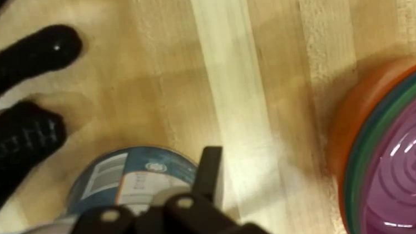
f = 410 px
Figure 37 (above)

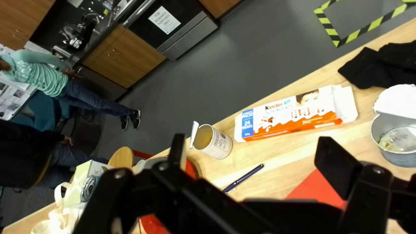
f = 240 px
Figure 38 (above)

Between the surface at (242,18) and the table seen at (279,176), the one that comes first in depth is the table seen at (279,176).
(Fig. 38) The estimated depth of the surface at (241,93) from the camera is 237.5 centimeters.
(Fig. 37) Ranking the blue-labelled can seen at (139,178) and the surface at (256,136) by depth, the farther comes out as the surface at (256,136).
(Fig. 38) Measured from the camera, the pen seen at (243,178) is 62.8 centimeters away.
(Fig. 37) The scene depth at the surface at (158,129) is 21.5 centimeters.
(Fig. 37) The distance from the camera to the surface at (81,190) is 19.5 centimeters.
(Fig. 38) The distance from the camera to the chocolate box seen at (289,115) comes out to 58.6 centimeters.
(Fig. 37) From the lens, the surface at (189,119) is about 21.4 centimeters away.
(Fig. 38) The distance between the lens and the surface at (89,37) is 353.7 centimeters.
